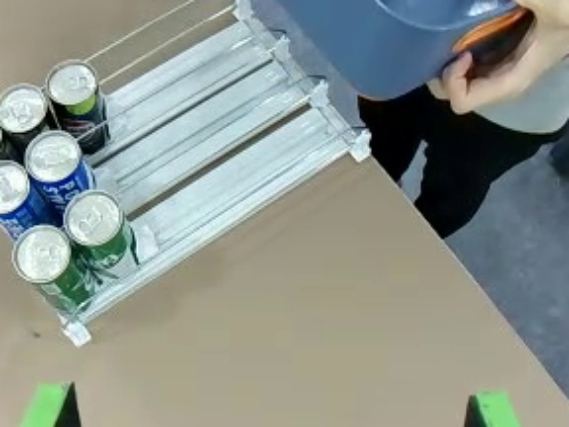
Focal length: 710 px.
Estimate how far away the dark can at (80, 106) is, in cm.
72.4
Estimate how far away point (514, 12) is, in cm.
48.0
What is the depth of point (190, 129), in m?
0.786
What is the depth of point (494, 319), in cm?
72.1
